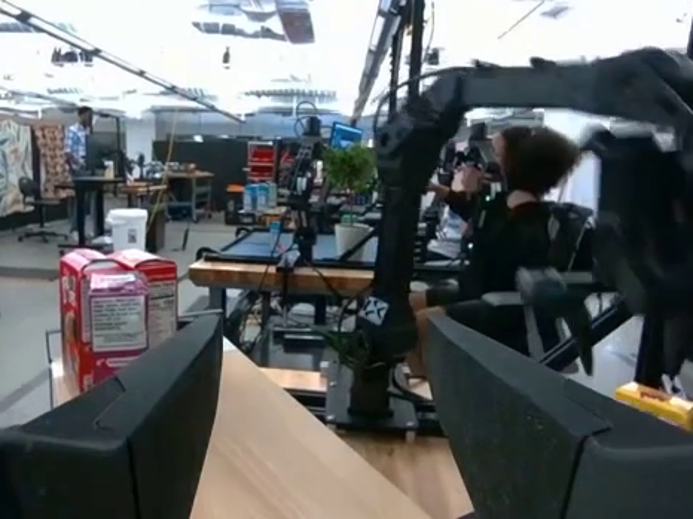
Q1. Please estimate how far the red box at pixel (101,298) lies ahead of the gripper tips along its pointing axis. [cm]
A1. Looks like 26.7 cm.

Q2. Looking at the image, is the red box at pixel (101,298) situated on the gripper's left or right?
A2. Left, that's it.

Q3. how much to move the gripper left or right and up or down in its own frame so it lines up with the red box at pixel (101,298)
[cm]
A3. Shift 16.4 cm to the left and 11.5 cm down.

